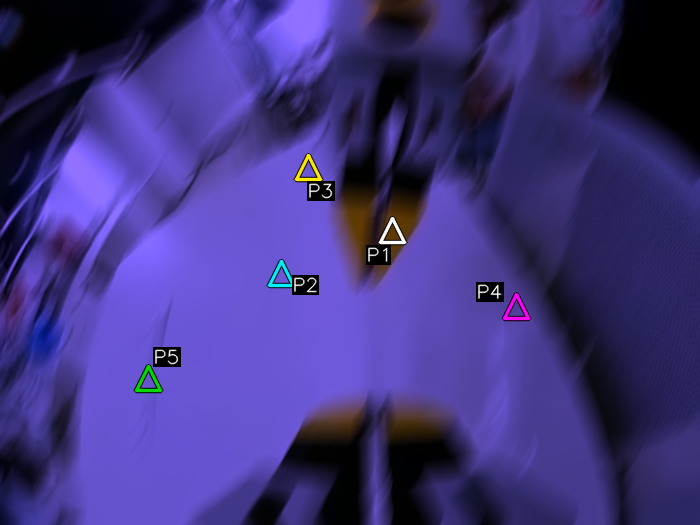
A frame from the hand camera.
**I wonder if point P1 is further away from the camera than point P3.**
no

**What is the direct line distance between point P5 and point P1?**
512 mm

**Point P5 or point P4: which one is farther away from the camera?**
point P5

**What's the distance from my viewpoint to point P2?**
388 mm

